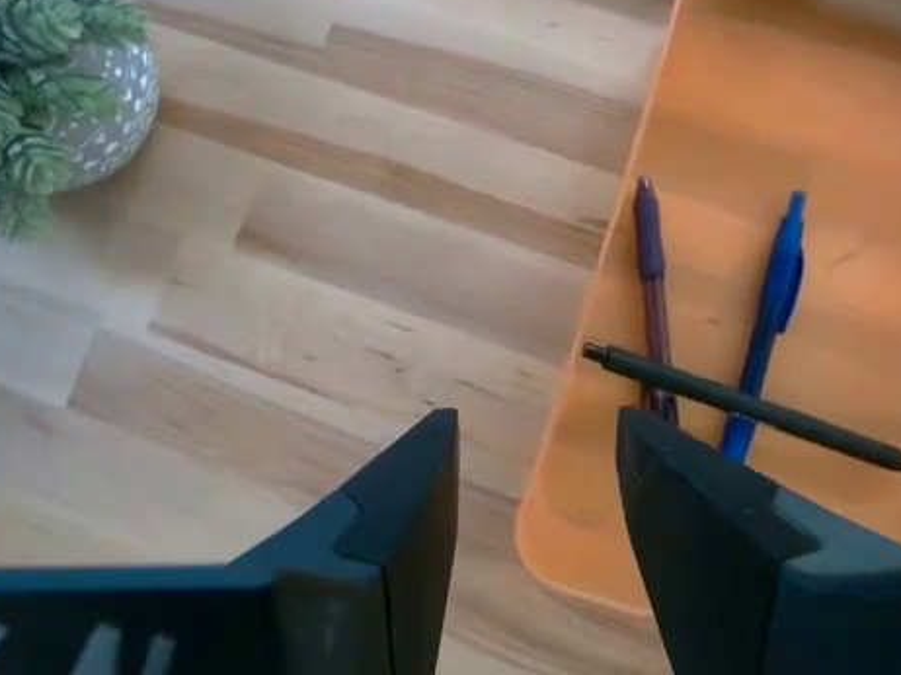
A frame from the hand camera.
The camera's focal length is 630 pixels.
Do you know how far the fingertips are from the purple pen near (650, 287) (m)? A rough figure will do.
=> The gap is 0.18m.
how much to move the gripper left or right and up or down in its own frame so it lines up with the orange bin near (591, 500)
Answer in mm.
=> It's 33mm right and 106mm down in the gripper's frame.
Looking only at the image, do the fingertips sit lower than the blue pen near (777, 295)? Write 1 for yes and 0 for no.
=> 1.
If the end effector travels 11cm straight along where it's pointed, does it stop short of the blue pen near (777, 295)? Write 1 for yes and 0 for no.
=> 1
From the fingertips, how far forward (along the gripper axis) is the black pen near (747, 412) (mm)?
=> 133mm.
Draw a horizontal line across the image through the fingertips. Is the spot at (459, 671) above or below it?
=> In the image, the spot at (459, 671) is below the fingertips.
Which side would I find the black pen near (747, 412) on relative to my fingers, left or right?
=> Right, as far as I can tell.
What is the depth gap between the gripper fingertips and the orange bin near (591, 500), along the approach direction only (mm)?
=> 128mm ahead.
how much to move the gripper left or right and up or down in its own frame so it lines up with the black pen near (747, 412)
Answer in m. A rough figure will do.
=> Aligning the claw with the black pen near (747, 412) in the gripper frame takes 0.10m right and 0.07m down.
